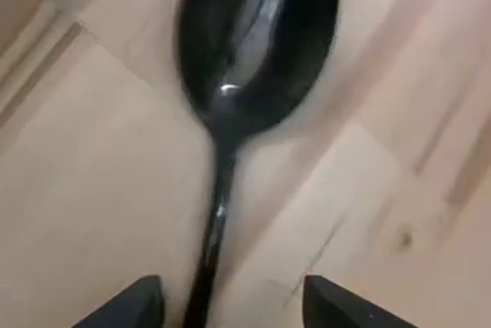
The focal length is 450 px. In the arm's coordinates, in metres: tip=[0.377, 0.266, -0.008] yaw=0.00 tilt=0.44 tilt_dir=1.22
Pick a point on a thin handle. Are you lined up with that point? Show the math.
Thin handle: at (209, 266)
Spot straight below the gripper: (236, 297)
Error right in the picture ≈ -0.008 m
Error up in the picture ≈ 0.008 m
Picture right, in the arm's axes = (cos(yaw), sin(yaw)) = (cos(0.00), sin(0.00)) = (1.000, 0.000)
Picture up, in the arm's axes = (-sin(yaw), cos(yaw)) = (0.000, 1.000)
Move = error right × picture right + error up × picture up = -0.008 × (1.000, 0.000) + 0.008 × (0.000, 1.000) = (-0.008, 0.008) m
New position = tip + move = (0.377, 0.266) + (-0.008, 0.008) = (0.369, 0.274) m
Distance to move = √((-0.008)² + 0.008²) = 0.011 m
Lined up (within 0.02 m)? 0.011 < 0.02, so yes
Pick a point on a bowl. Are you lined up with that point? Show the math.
Bowl: at (259, 32)
Spot straight below the gripper: (236, 297)
Error right in the picture ≈ 0.003 m
Error up in the picture ≈ 0.062 m
Picture right, in the arm's axes = (cos(yaw), sin(yaw)) = (cos(0.00), sin(0.00)) = (1.000, 0.000)
Picture up, in the arm's axes = (-sin(yaw), cos(yaw)) = (0.000, 1.000)
Move = error right × picture right + error up × picture up = 0.003 × (1.000, 0.000) + 0.062 × (0.000, 1.000) = (0.003, 0.062) m
New position = tip + move = (0.377, 0.266) + (0.003, 0.062) = (0.380, 0.328) m
Distance to move = √(0.003² + 0.062²) = 0.062 m
Lined up (within 0.02 m)? 0.062 ≥ 0.02, so no
